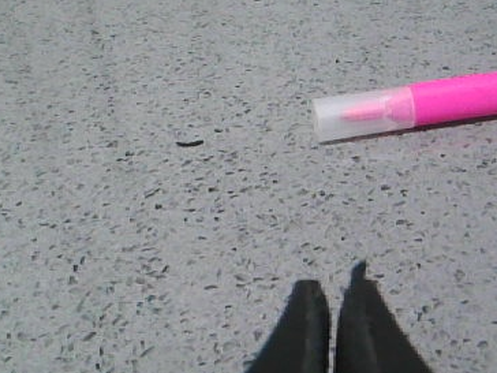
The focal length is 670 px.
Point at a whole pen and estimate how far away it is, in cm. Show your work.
Position in the image: (496, 93)
Edge pixels: (486, 74), (492, 117)
Apparent span = √((492 - 486)² + (117 - 74)²) = 43 px
Real span ≈ 1.5 cm
Depth = focal length · real span / apparent span = 670 · 1.5 / 43 = 23.4 cm
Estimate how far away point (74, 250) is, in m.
0.197
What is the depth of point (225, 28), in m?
0.319
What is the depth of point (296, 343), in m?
0.089
